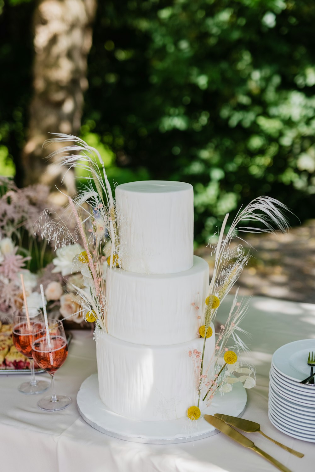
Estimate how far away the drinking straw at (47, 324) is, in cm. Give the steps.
Opposite edges: (41, 284), (51, 364)
Real size parallel to the image plane ~ 23.7 cm
Apparent size = sqrt((51 - 41)**2 + (364 - 284)**2) = 81 px
Focal length ~ 460 px
Distance from the camera = focal length * real size / apparent size = 460 * 23.7 / 81 = 134.6 cm
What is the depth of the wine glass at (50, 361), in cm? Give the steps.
Opposite edges: (48, 320), (55, 411)
Real size parallel to the image plane ~ 26.8 cm
Apparent size = sqrt((55 - 48)**2 + (411 - 320)**2) = 91 px
Distance from the camera = focal length * real size / apparent size = 460 * 26.8 / 91 = 135.5 cm
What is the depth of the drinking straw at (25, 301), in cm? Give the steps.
Opposite edges: (21, 273), (29, 330)
Real size parallel to the image plane ~ 17.9 cm
Apparent size = sqrt((29 - 21)**2 + (330 - 273)**2) = 58 px
Distance from the camera = focal length * real size / apparent size = 460 * 17.9 / 58 = 142.0 cm
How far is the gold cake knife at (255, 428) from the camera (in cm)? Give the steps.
Opposite edges: (214, 413), (304, 454)
Real size parallel to the image plane ~ 26.6 cm
Apparent size = sqrt((304 - 214)**2 + (454 - 413)**2) = 99 px
Distance from the camera = focal length * real size / apparent size = 460 * 26.6 / 99 = 123.6 cm
